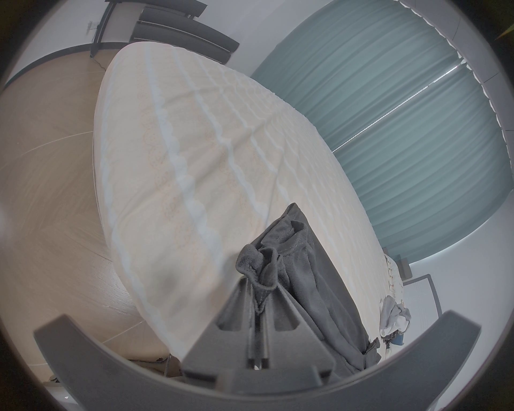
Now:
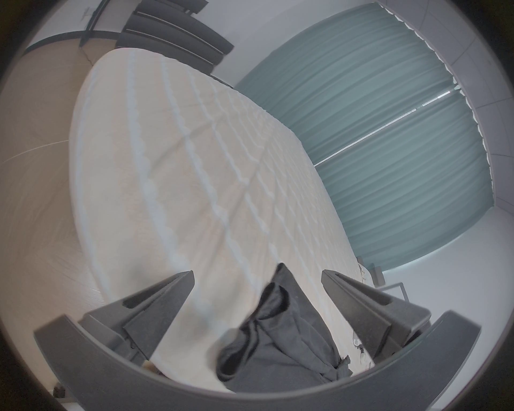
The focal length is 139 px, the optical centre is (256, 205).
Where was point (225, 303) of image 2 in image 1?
[221, 215]
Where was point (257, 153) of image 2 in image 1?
[264, 117]
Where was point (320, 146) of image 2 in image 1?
[335, 132]
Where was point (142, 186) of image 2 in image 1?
[156, 109]
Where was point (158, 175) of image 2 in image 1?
[170, 106]
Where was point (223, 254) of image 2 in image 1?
[224, 171]
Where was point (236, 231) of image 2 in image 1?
[240, 160]
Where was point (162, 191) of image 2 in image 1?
[172, 115]
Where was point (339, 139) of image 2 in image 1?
[353, 123]
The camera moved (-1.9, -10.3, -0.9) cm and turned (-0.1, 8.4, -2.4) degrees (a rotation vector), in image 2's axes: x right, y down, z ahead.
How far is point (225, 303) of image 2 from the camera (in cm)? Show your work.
Match in image 1: (221, 215)
Lens distortion: too large to triangulate
Depth by eye ≈ 13.5 cm
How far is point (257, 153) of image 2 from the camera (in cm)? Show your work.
Match in image 1: (264, 117)
Lens distortion: too large to triangulate
Depth by eye ≈ 33.9 cm
